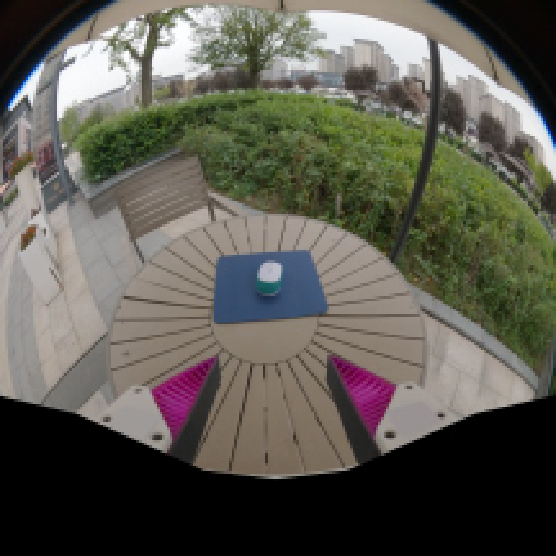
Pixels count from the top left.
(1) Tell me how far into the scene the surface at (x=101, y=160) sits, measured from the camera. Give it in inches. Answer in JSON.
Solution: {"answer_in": 74.9}
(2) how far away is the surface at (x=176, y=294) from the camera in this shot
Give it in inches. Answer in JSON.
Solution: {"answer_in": 20.2}
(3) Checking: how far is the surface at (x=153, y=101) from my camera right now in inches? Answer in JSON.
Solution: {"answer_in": 97.3}
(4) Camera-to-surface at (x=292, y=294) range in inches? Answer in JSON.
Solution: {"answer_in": 20.4}
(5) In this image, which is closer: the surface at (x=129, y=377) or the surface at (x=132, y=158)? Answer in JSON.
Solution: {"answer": "surface at (x=129, y=377)"}
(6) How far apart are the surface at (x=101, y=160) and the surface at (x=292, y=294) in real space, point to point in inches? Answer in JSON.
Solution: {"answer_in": 123.1}
